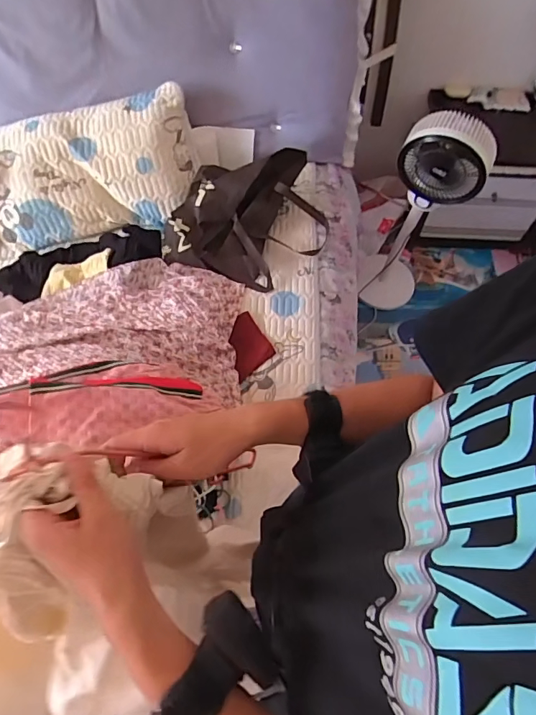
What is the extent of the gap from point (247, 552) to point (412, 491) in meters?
0.420

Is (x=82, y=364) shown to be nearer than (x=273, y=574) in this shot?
No

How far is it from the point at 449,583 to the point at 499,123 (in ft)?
5.536

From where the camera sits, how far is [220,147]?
1278 millimetres

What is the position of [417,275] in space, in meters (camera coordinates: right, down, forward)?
(0.567, -0.309, 1.738)

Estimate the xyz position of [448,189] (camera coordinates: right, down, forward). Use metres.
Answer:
(0.451, -0.419, 1.146)

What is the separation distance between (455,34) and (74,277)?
1.313m

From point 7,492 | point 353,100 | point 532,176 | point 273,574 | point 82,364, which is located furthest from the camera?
point 532,176

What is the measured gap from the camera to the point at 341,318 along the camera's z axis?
1.205 m

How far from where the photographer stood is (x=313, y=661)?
343 millimetres

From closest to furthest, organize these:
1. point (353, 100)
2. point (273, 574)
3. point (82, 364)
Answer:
point (273, 574), point (82, 364), point (353, 100)

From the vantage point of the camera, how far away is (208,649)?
13.65 inches

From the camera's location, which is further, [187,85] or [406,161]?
[187,85]

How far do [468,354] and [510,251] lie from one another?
5.367 ft

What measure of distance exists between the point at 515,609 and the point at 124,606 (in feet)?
0.879

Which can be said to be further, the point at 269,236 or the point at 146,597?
the point at 269,236

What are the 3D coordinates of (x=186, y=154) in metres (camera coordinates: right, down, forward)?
(-0.225, -0.561, 1.268)

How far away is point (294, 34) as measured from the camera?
1226 millimetres

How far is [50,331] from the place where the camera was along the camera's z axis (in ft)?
3.482

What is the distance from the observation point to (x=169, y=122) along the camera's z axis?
1216 millimetres

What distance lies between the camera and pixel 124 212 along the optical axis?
1.297 meters

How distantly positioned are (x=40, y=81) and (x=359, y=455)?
1.431m

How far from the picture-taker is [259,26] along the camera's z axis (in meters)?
1.209
